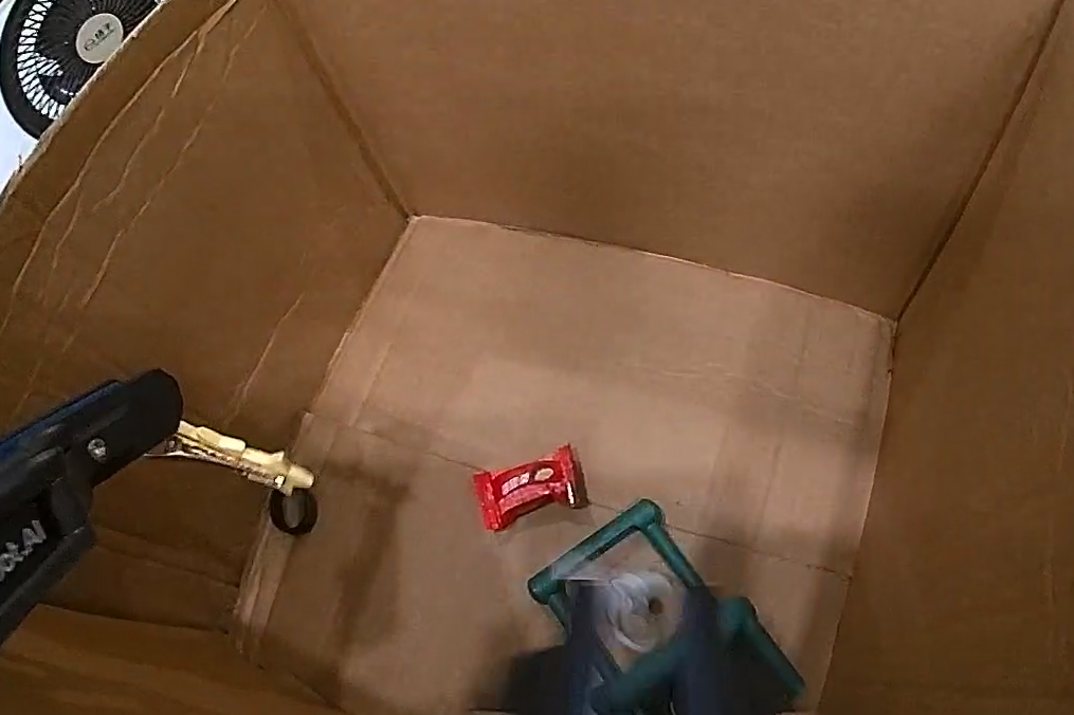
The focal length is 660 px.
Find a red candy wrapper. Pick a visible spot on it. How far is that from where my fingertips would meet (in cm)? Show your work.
Where the fingertips would meet: pixel (638, 617), depth ≈ 12.9 cm
Red candy wrapper: pixel (511, 490), depth ≈ 27.8 cm
Forward = object depth - fingertip depth = 27.8 - 12.9 = 14.9 cm
Right of the fingertips ≈ -5.3 cm
Down from the fingertips ≈ -1.4 cm
Total distance = √(forward² + right² + down²) = √(14.9² + (-5.3)² + (-1.4)²) = 15.9 cm
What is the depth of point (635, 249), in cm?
32.7
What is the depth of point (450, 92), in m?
0.246
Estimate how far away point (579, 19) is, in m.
0.194
